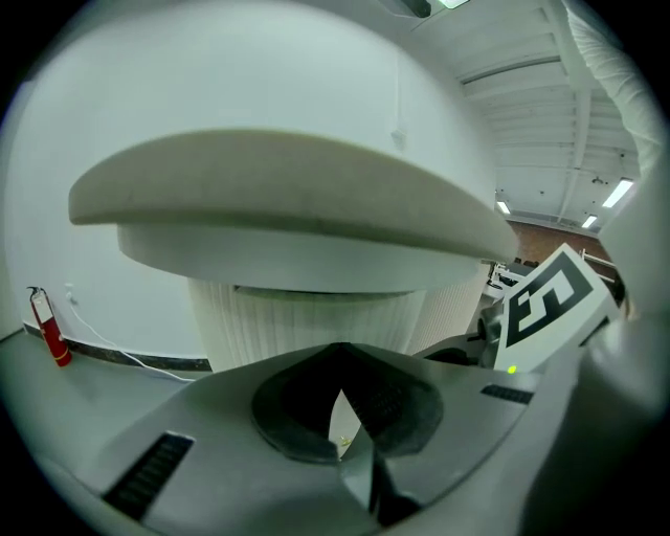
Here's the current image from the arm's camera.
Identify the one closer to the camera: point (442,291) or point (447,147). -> point (442,291)
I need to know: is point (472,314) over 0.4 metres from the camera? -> yes
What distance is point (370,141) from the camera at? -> 0.616 metres
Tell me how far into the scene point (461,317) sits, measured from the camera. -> 0.567 metres
